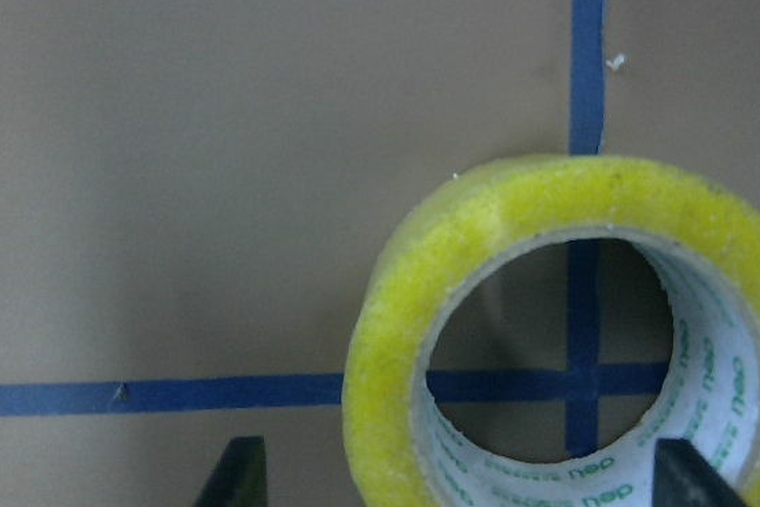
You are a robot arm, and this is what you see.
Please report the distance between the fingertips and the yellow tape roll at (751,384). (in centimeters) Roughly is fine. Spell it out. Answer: seven centimetres
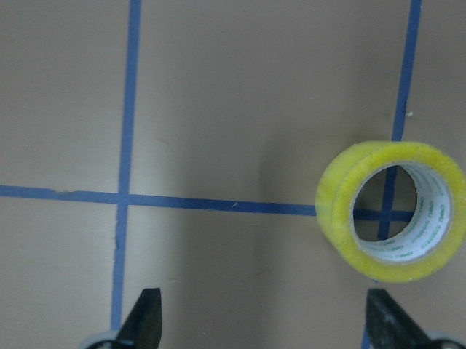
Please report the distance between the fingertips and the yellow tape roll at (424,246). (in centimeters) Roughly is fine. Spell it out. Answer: nineteen centimetres
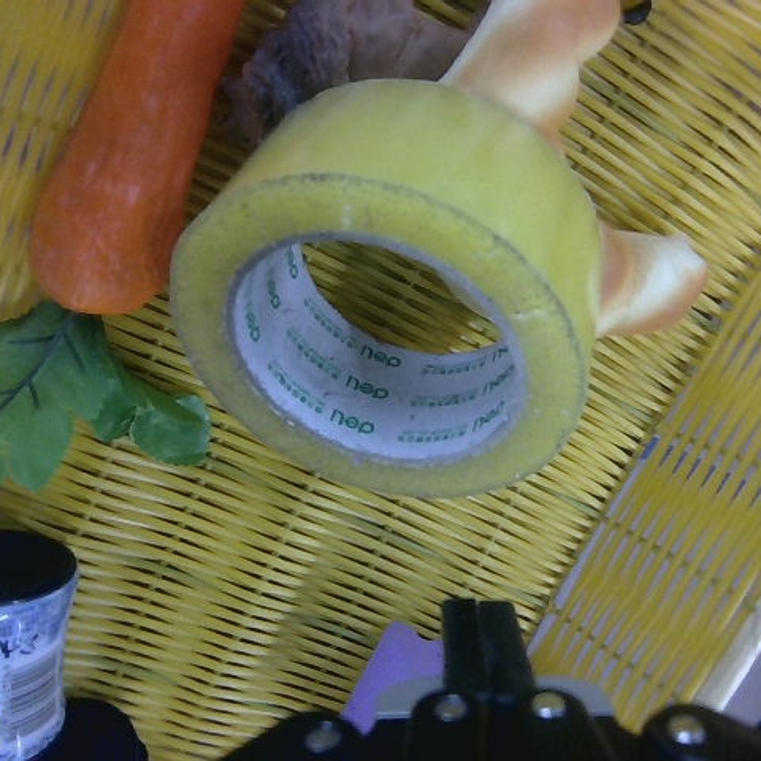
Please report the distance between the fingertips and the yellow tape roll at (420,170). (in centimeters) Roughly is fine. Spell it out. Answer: ten centimetres
